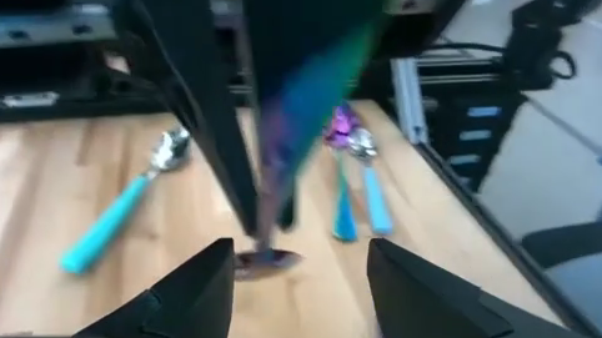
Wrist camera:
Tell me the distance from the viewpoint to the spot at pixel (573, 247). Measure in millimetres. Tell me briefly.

The camera is 658 millimetres from the spot at pixel (573, 247).

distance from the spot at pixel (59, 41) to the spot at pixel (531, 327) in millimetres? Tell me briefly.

~150 millimetres

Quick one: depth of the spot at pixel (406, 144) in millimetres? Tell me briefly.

The camera is 469 millimetres from the spot at pixel (406, 144).

